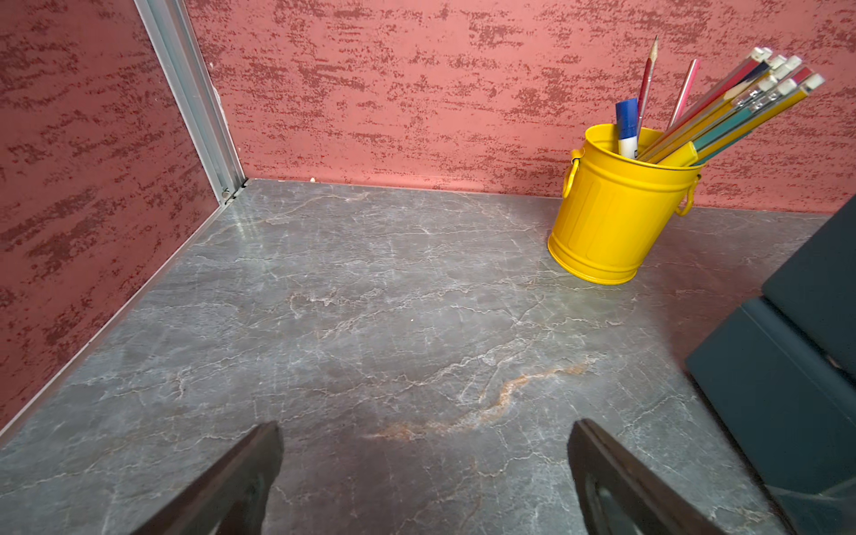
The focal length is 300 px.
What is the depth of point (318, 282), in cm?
28.3
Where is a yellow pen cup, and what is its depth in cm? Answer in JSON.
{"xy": [622, 195], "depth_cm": 24.8}
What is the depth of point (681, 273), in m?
0.320
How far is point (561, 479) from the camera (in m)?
0.179
